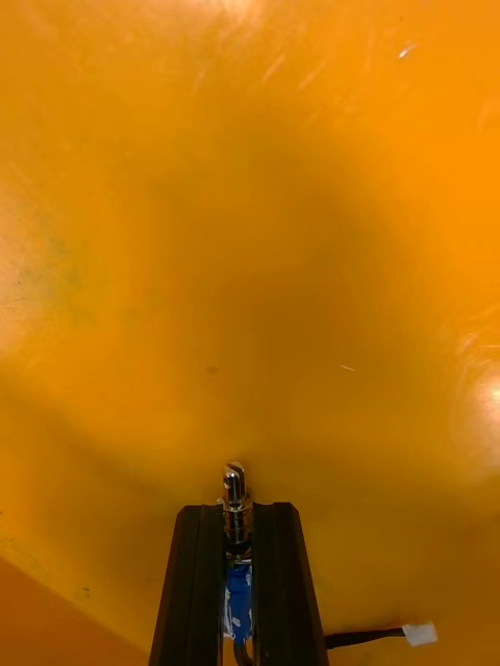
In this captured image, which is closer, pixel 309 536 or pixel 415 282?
pixel 415 282

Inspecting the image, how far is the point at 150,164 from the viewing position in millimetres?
75

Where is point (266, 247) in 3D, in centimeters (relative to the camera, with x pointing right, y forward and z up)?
(0.5, 8.0, 1.5)

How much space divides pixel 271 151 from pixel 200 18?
0.02 meters

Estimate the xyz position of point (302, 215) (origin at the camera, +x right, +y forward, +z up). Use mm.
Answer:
(12, 78, 20)

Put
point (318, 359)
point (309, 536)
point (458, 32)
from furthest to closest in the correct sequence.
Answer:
1. point (309, 536)
2. point (318, 359)
3. point (458, 32)

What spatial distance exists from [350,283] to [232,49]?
4.7 centimetres

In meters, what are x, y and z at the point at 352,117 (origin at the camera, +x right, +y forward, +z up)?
(0.020, 0.071, 0.036)

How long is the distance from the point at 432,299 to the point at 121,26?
76mm

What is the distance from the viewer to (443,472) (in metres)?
0.10

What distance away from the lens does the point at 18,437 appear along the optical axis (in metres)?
0.10

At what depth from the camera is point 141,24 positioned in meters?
0.07

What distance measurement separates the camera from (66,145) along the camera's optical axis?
0.242 feet

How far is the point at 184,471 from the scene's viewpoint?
104 mm

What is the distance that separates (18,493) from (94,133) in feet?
0.31

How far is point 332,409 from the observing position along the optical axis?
9.5cm

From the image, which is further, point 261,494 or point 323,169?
point 261,494

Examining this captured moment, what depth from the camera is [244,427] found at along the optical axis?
0.10 metres

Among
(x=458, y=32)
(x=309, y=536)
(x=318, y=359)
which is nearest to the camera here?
(x=458, y=32)

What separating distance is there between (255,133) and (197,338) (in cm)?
4.2

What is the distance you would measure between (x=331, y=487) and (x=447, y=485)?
0.097 feet

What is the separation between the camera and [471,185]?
7.5 cm

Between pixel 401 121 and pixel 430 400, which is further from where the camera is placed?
pixel 430 400
